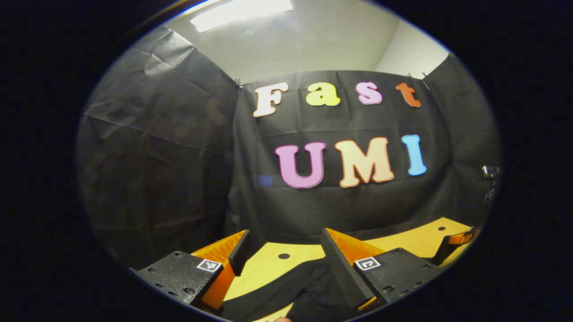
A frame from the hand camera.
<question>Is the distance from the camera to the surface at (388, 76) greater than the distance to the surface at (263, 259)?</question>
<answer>yes</answer>
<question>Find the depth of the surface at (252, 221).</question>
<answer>Around 34.6 in.</answer>
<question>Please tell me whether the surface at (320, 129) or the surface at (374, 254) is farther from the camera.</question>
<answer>The surface at (320, 129) is the farther one.</answer>
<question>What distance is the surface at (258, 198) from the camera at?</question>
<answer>Maybe 35.1 in.</answer>
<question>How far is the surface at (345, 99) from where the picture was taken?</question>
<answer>Maybe 31.6 in.</answer>
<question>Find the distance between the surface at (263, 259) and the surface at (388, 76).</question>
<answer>Looks like 62.2 in.</answer>
